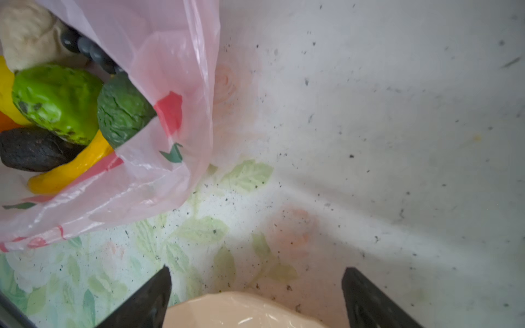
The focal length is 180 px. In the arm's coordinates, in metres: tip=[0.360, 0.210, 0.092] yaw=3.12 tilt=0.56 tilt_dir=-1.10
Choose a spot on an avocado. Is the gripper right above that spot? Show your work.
Avocado: at (122, 111)
Where the gripper would land: (282, 233)
Error right in the image ≈ -0.123 m
Error up in the image ≈ 0.096 m
Image right, in the arm's axes = (cos(yaw), sin(yaw)) = (cos(3.12), sin(3.12)) = (-1.000, 0.022)
Image up, in the arm's axes = (-sin(yaw), cos(yaw)) = (-0.022, -1.000)
Move = error right × image right + error up × image up = -0.123 × (-1.000, 0.022) + 0.096 × (-0.022, -1.000) = (0.121, -0.099) m
Goal = tip + move = (0.360, 0.210) + (0.121, -0.099) = (0.481, 0.111) m
Distance to move = √(0.121² + (-0.099)²) = 0.156 m
Lined up (within 0.02 m)? 0.156 ≥ 0.02, so no
